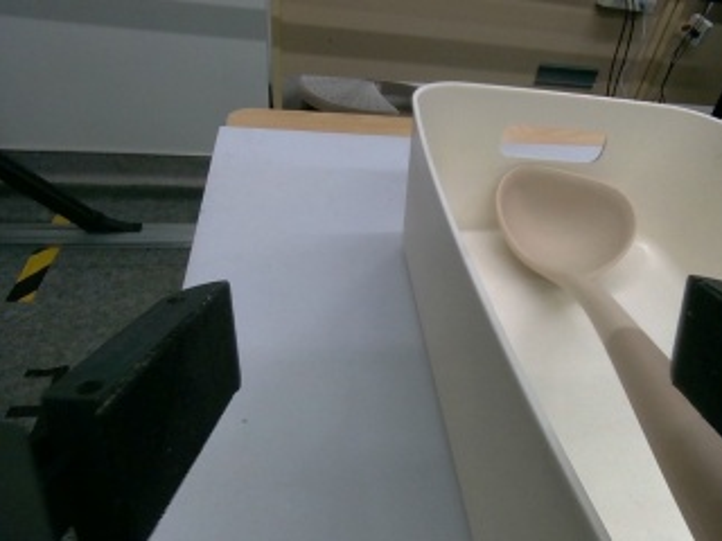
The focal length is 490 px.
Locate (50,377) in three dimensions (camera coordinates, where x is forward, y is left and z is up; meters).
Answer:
(0.923, 0.556, -0.193)

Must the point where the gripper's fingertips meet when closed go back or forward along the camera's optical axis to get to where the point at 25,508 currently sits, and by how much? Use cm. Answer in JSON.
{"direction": "back", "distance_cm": 6.1}

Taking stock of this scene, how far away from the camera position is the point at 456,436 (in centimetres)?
18.3

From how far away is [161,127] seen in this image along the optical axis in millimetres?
1389

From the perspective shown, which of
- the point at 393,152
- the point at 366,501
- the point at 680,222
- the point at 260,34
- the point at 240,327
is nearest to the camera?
the point at 366,501

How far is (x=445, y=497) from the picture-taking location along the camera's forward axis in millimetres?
184

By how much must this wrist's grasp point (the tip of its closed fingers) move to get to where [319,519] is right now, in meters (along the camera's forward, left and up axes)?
(0.064, 0.035, -0.082)

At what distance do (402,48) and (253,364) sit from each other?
134.2 cm

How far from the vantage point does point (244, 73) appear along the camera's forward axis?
1319 millimetres

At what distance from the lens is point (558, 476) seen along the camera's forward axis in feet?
0.31

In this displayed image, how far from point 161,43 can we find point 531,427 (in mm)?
1391

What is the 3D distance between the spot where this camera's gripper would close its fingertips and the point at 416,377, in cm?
12.4

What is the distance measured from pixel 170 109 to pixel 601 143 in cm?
129.5

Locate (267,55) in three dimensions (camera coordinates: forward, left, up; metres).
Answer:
(1.294, 0.242, 0.563)

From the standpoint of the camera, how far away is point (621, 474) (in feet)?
0.64

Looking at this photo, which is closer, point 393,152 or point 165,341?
point 165,341

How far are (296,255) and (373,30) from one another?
1.24 metres

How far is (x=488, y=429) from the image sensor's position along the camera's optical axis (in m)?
0.14

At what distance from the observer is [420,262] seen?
0.23 meters

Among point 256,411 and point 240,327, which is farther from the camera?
point 240,327

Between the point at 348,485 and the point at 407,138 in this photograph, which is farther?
the point at 407,138

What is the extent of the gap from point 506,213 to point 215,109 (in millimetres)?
1253

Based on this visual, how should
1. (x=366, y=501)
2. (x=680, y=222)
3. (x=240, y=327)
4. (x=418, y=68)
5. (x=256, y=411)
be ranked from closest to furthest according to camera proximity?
(x=366, y=501), (x=256, y=411), (x=240, y=327), (x=680, y=222), (x=418, y=68)

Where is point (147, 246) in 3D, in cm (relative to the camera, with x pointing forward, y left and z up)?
(122.6, 51.3, 5.7)

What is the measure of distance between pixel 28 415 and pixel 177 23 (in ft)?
3.02

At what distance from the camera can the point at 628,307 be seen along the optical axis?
274mm

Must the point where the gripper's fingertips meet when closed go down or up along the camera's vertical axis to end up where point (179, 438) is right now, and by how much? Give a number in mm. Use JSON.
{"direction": "down", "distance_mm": 19}
